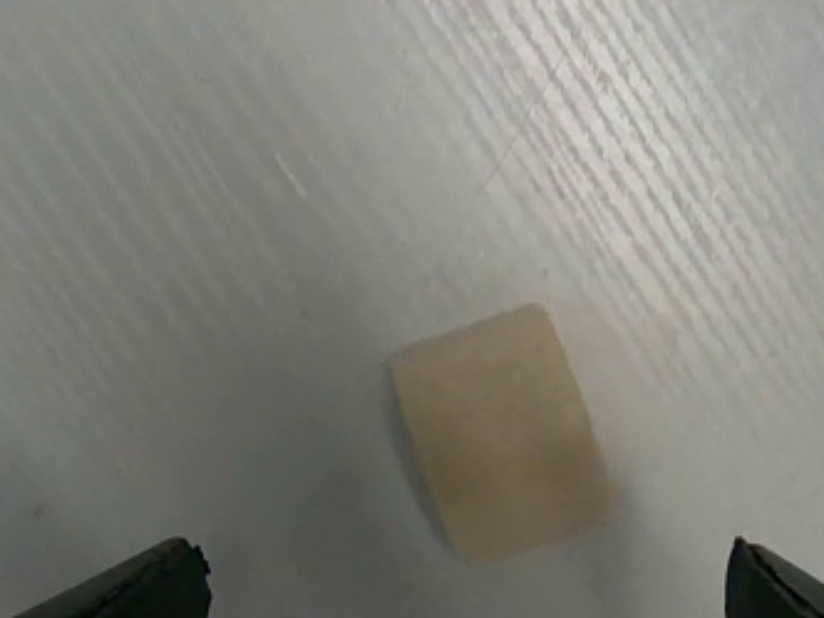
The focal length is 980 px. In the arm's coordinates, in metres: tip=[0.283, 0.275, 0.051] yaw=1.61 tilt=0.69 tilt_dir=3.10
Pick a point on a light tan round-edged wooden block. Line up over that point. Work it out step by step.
Light tan round-edged wooden block: at (490, 393)
Spot straight below the gripper: (457, 504)
Gap right in the image ≈ 0.006 m
Gap up in the image ≈ 0.022 m
Image right, in the arm's axes = (cos(yaw), sin(yaw)) = (cos(1.61), sin(1.61)) = (-0.039, 0.999)
Image up, in the arm's axes = (-sin(yaw), cos(yaw)) = (-0.999, -0.039)
Move = gap right * image right + gap up * image up = 0.006 * (-0.039, 0.999) + 0.022 * (-0.999, -0.039) = (-0.022, 0.005) m
New position = tip + move = (0.283, 0.275) + (-0.022, 0.005) = (0.261, 0.280) m
Length of the move = sqrt((-0.022)^2 + 0.005^2) = 0.023 m
Lined up to begin with (within 0.02 m)? 0.023 >= 0.02, so no
